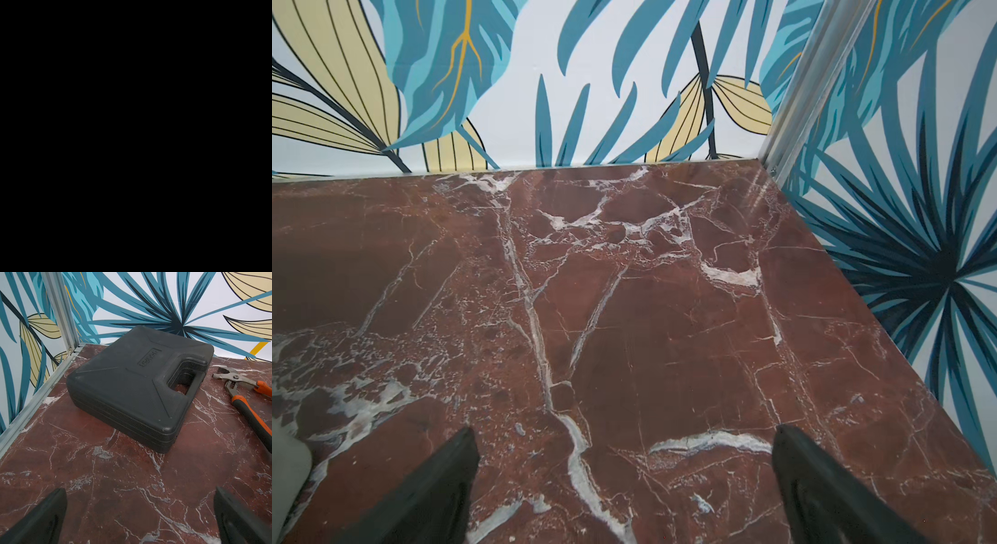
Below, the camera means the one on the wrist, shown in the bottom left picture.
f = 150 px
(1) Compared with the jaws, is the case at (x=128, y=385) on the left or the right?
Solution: The answer is left.
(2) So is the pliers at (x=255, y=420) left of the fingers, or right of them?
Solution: Right!
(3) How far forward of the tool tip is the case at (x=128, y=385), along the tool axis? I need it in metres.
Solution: The case at (x=128, y=385) is 0.153 metres ahead.
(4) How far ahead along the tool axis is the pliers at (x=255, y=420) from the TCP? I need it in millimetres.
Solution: Still 148 millimetres.
